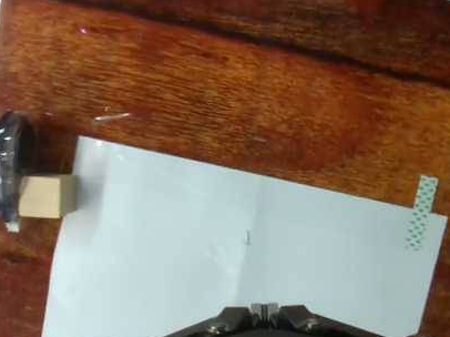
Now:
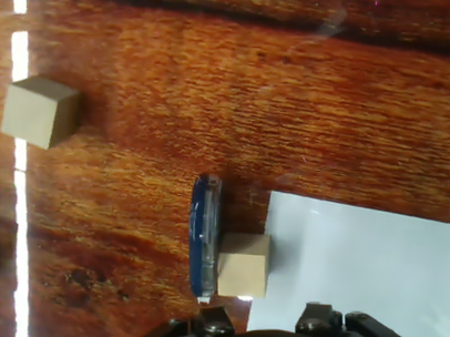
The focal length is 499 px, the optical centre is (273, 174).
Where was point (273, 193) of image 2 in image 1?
[80, 138]
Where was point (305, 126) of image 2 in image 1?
[108, 83]
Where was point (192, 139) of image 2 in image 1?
[17, 90]
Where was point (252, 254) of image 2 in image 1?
[48, 177]
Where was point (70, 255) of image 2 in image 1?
out of view
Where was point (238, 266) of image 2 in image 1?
[35, 190]
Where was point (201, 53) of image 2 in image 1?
[29, 23]
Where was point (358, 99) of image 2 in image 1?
[148, 62]
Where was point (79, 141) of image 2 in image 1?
out of view
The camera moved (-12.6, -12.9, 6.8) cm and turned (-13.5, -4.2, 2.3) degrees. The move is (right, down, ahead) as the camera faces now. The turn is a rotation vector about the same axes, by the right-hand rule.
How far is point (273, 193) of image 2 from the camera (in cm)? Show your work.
Same point in image 1: (80, 138)
Lens distortion: small
With the camera's turn undone = (80, 138) rotated by (13.5, 4.2, -2.3) degrees = (110, 25)
Shift in y = 25 − 193 = -168 px
Pixels from centre = 25 − 174 = -149 px
Depth = (focal length × move down − pixels from centre × move ahead) / shift = (499 × (-12.9) − (-149) × 6.8) / (-168) = (-6437.1 − (-1013.2)) / (-168) = -5423.9 / (-168) = 32.3 cm
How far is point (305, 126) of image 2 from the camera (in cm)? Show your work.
Same point in image 1: (108, 83)
Lens distortion: small
With the camera's turn undone = (108, 83) rotated by (13.5, 4.2, -2.3) degrees = (131, -36)
Shift in x = 131 − 305 = -174 px
Pixels from centre = 131 − 273 = -142 px
Depth = (focal length × move right − pixels from centre × move ahead) / shift = (499 × (-12.6) − (-142) × 6.8) / (-174) = (-6287.4 − (-965.6)) / (-174) = -5321.8 / (-174) = 30.6 cm
